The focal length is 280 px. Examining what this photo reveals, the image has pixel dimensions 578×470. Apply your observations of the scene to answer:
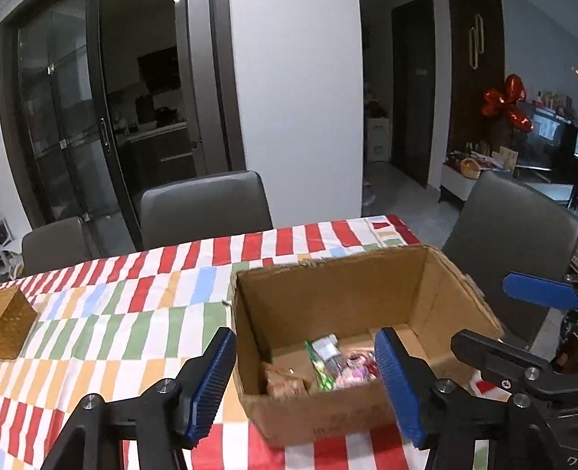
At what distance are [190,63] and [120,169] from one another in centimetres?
69.3

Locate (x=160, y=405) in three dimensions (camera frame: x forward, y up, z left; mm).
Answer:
(65, -50, 40)

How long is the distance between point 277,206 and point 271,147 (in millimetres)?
317

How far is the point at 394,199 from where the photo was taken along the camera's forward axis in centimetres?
245.9

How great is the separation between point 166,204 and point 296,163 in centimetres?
77.7

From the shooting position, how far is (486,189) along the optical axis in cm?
63.2

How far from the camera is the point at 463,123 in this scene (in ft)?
6.424

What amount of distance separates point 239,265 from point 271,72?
3.206 ft

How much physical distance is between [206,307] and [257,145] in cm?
99.5

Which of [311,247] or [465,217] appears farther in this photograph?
[465,217]

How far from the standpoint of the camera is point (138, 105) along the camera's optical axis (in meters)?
2.928

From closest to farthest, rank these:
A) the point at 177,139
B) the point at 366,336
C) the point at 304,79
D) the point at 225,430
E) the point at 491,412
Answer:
the point at 491,412 < the point at 225,430 < the point at 366,336 < the point at 304,79 < the point at 177,139

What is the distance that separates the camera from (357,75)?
44.87 inches

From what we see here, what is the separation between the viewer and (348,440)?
0.241 metres

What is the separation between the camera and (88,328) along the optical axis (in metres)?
0.415

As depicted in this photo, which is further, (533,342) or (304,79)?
(304,79)

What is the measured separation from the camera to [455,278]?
0.830 ft

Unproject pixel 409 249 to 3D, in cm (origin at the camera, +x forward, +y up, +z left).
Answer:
(29.4, -1.5, -13.7)

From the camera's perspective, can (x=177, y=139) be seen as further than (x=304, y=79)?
Yes

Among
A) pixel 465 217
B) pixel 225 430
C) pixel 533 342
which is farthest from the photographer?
pixel 465 217

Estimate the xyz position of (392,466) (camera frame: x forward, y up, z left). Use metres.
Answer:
(0.204, -0.246, -0.109)

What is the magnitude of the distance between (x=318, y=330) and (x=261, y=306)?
91mm

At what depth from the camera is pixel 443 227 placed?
77.37 inches
